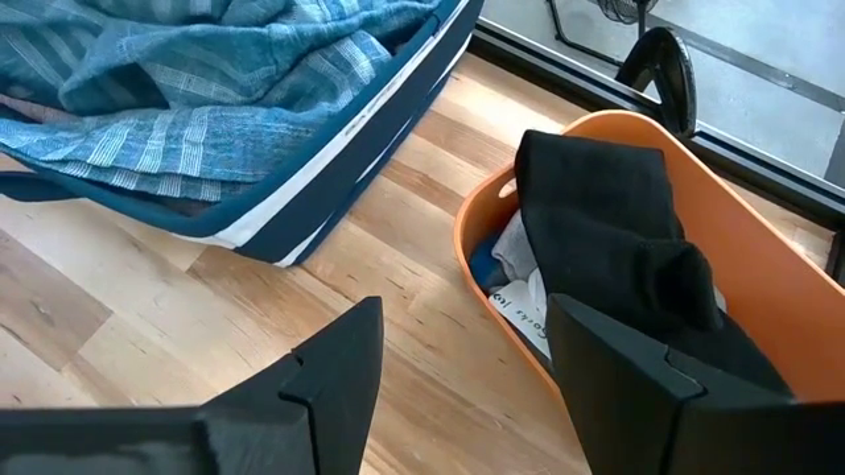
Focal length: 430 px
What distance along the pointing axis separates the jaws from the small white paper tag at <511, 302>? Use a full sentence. Along the gripper's pointing direction, the small white paper tag at <511, 302> lies ahead of the fingertips by 11.7 cm.
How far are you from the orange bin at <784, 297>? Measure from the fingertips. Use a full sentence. The gap between the jaw tips and the orange bin at <784, 297> is about 22.3 cm.
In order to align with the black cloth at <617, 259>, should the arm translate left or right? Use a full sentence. The black cloth at <617, 259> lies to the gripper's right.
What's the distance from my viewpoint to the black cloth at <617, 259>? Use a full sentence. The camera is separated from the black cloth at <617, 259> by 20.4 cm.
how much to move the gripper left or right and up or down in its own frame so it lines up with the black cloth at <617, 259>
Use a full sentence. In the tool frame, pointing the fingers straight at the black cloth at <617, 259> calls for a shift of 7.8 cm to the right and 2.5 cm down.
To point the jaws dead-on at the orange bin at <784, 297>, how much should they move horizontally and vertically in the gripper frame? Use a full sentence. In gripper coordinates, pointing the fingers straight at the orange bin at <784, 297> calls for a shift of 18.5 cm to the right and 5.7 cm down.
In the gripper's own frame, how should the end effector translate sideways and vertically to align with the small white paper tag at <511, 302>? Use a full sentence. The sideways and vertical offset from the gripper's axis to the small white paper tag at <511, 302> is 3.5 cm to the right and 6.3 cm down.
